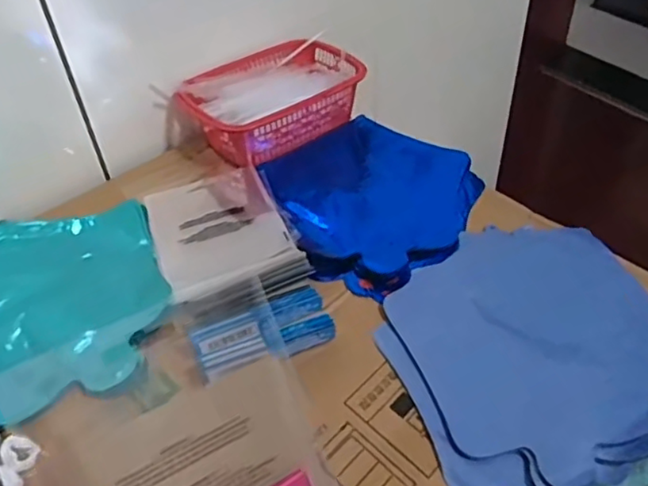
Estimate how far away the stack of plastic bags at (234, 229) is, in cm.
63.4
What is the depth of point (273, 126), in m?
0.735
